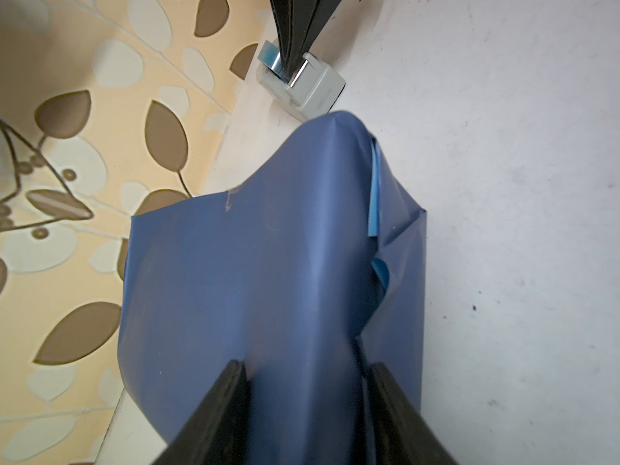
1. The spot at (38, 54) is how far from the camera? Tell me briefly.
That's 37.3 cm.
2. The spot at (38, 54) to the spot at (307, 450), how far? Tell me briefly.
roughly 57.8 cm
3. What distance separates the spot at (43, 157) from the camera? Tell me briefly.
The spot at (43, 157) sits about 38.2 cm away.
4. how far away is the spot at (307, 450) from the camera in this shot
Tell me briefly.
The spot at (307, 450) sits about 7.4 cm away.
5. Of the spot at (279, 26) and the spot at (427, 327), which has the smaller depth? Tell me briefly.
The spot at (427, 327), it seems.
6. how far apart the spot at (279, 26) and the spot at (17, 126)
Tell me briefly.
I'd say 40.7 cm.
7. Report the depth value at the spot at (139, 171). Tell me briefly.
That's 45.8 cm.
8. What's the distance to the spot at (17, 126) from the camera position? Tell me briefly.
Depth: 36.3 cm.
